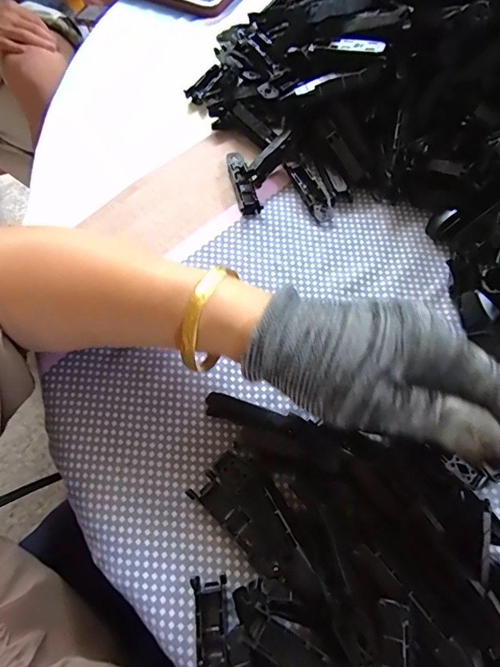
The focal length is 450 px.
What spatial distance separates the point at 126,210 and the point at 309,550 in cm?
28.2

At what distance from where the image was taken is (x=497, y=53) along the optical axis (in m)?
0.306

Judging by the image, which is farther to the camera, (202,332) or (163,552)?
(163,552)

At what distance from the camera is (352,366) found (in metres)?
0.179

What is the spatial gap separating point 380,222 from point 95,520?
0.288 m

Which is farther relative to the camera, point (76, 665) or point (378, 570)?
point (76, 665)

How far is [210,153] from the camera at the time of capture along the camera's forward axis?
15.12 inches

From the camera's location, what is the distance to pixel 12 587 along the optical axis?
234mm

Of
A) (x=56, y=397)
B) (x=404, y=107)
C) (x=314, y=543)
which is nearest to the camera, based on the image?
(x=314, y=543)

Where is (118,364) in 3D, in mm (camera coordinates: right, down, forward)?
(-86, 20, 298)

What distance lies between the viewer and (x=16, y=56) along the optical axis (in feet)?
2.627

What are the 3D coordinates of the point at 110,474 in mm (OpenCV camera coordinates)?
(-82, 83, 267)

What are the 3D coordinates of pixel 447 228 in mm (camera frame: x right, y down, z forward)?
(148, -78, 329)

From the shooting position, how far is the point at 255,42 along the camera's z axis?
39.8 centimetres

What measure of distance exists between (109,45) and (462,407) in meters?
0.536

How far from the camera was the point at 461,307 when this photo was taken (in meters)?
0.296

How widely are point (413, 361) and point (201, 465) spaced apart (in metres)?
0.145

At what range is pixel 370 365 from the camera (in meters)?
0.177

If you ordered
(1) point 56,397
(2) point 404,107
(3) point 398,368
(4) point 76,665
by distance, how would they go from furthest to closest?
(2) point 404,107, (1) point 56,397, (4) point 76,665, (3) point 398,368

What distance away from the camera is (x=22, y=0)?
0.918 meters

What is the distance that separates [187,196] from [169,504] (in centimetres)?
23.1

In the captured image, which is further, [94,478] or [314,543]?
[94,478]

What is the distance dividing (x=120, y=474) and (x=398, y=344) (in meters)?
0.180
